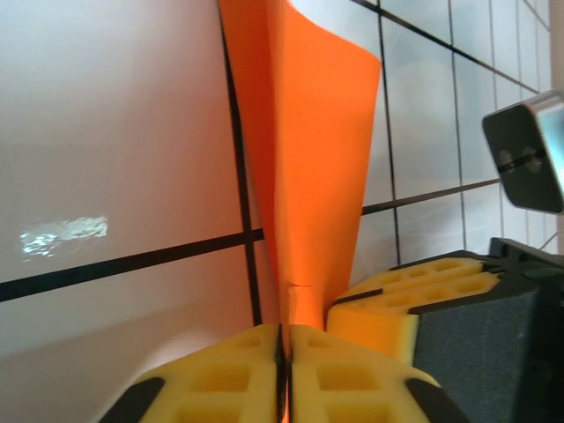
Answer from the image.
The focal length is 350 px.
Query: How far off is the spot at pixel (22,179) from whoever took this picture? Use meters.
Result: 0.075m
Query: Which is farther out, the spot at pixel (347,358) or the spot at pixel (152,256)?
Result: the spot at pixel (152,256)
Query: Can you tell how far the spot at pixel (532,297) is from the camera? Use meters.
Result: 0.106m
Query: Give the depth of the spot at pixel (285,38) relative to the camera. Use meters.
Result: 0.127m
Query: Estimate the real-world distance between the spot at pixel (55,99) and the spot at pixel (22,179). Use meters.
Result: 0.020m
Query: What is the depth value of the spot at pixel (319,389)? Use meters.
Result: 0.060m
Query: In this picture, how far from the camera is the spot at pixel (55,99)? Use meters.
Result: 0.080m
